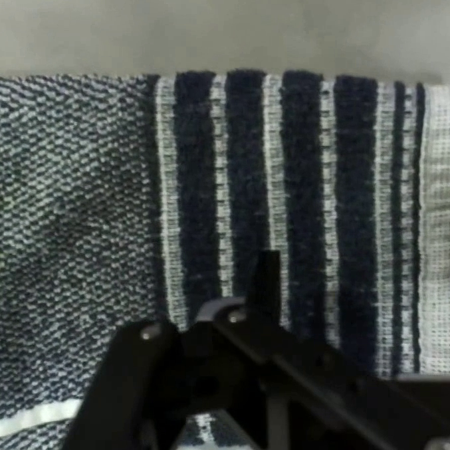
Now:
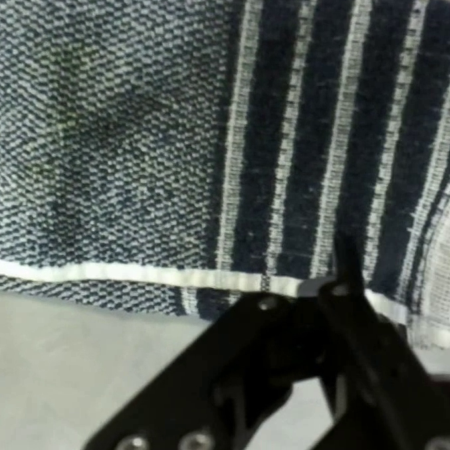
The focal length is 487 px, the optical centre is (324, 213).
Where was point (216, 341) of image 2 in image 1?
on the gripper
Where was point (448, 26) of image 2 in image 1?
moved
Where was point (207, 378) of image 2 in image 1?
on the gripper
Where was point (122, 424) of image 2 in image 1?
on the gripper
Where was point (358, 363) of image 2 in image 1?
on the gripper
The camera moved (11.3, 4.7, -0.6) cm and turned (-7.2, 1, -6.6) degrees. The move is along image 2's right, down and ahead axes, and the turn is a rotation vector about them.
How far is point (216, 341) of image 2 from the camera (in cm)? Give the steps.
Same point in image 1: it moves with the camera, so can't triangulate
Depth by eye ≈ 10.4 cm
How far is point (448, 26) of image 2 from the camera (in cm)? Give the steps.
Same point in image 1: it moved, so can't triangulate
Depth by eye ≈ 16.8 cm
